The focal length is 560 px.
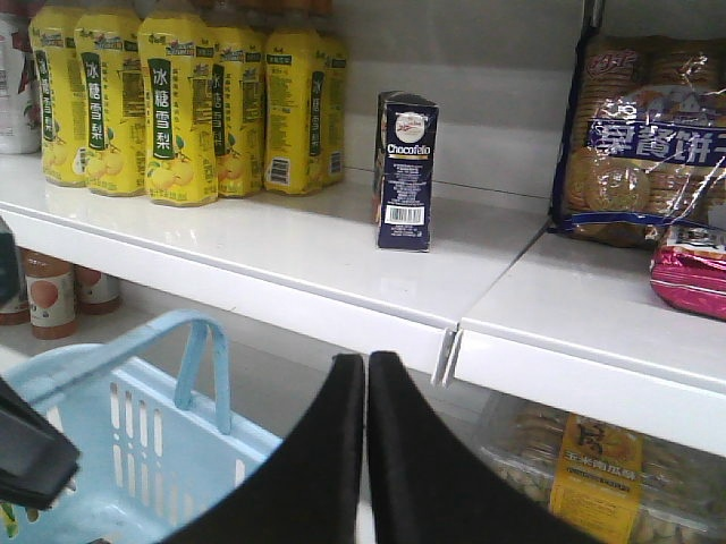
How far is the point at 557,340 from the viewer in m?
0.307

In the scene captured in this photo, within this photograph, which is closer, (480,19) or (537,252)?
(537,252)

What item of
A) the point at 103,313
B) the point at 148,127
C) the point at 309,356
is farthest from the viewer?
the point at 103,313

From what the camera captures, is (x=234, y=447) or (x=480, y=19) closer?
(x=234, y=447)

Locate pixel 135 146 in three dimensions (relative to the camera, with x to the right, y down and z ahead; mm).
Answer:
(-229, -109, 564)

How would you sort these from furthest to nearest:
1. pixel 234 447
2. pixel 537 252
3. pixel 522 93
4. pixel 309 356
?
1. pixel 309 356
2. pixel 522 93
3. pixel 537 252
4. pixel 234 447

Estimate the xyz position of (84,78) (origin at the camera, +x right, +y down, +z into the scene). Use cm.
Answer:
(-27.0, -17.1, 54.5)

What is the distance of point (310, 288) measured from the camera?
0.385 m

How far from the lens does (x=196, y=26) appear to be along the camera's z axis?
0.512 m

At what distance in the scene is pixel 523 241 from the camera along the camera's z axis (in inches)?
20.32

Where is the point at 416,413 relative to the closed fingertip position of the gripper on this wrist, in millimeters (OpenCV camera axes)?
(8, -5, -30)

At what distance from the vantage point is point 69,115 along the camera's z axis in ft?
1.886

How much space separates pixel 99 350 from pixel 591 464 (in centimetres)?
45.5

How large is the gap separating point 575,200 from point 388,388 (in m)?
0.471

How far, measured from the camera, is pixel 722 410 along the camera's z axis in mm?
265

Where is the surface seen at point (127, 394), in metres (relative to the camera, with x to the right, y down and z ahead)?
(-0.194, 0.116, 0.463)

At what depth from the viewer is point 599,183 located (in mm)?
506

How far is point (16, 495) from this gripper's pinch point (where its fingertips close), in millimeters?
195

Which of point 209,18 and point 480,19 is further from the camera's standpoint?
point 480,19

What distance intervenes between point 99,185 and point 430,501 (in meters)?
0.584

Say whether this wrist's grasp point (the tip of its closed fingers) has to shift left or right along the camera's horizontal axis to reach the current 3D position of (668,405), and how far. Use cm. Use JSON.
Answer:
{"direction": "right", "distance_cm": 14.8}

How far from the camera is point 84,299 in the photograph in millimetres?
952

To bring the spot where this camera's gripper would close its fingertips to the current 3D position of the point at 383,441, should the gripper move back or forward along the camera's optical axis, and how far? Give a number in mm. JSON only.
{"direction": "back", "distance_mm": 35}

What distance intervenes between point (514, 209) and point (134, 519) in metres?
0.492

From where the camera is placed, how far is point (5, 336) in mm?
895

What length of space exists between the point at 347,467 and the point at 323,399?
0.019 m

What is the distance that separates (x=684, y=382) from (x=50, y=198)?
0.551m
